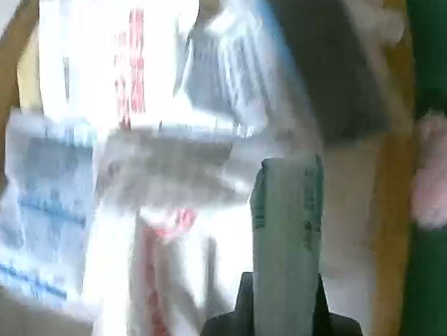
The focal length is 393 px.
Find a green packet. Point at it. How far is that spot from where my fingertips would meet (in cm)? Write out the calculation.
Where the fingertips would meet: pixel (279, 283), depth ≈ 13.1 cm
Green packet: pixel (288, 236), depth ≈ 10.3 cm
Forward = object depth − fingertip depth = 10.3 − 13.1 = -2.8 cm
Right of the fingertips ≈ 0.3 cm
Down from the fingertips ≈ -2.0 cm
Straight-line distance = √(forward² + right² + down²) = √((-2.8)² + 0.3² + (-2.0)²) = 3.5 cm
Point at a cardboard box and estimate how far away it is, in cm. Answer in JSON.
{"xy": [396, 56], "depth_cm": 18.0}
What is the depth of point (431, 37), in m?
0.232
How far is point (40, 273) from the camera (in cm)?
14.5
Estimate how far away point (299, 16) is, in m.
0.161
